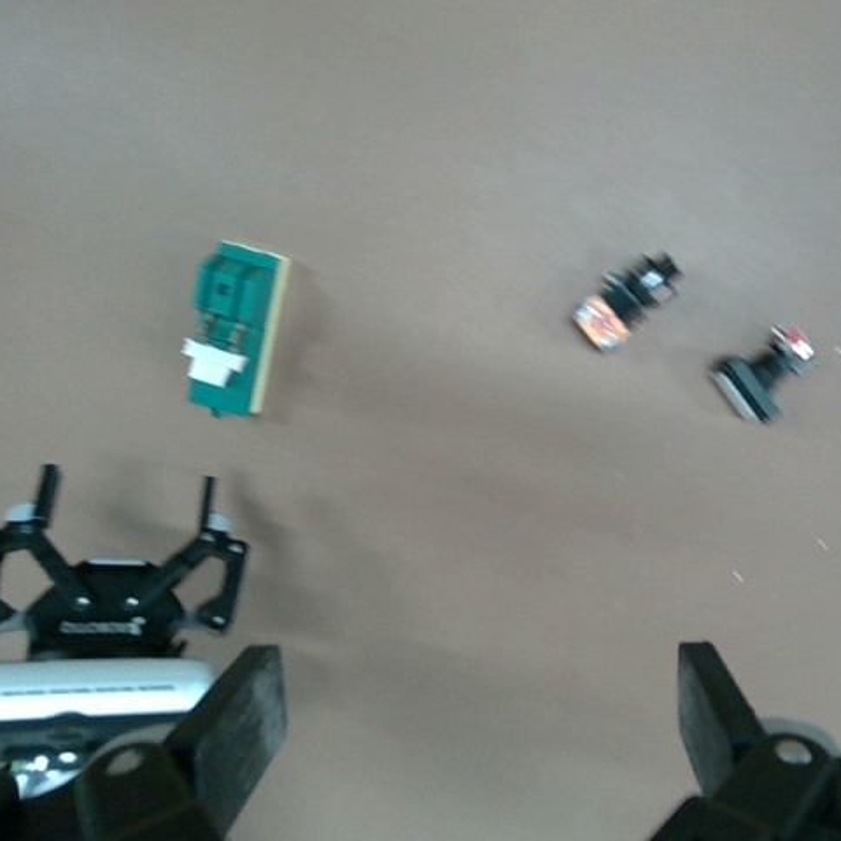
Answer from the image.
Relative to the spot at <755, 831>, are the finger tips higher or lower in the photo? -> Higher.
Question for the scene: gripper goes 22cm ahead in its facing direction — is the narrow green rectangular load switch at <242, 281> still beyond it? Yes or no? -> Yes.
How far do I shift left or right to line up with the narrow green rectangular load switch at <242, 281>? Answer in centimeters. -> 17.5cm to the left.
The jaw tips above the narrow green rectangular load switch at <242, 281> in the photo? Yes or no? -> No.
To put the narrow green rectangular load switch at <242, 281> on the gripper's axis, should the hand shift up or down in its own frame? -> Up.
